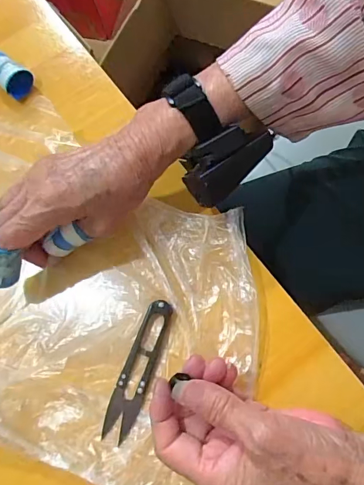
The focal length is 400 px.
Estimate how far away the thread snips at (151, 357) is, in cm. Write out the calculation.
Opposite edges: (171, 305), (116, 445)
Physical size ≈ 11.1 cm
Size in the image = √((171 − 116)² + (445 − 305)²) = 150 px
Depth = focal length × physical size ÷ size in the image = 400 × 11.1 ÷ 150 = 29.6 cm
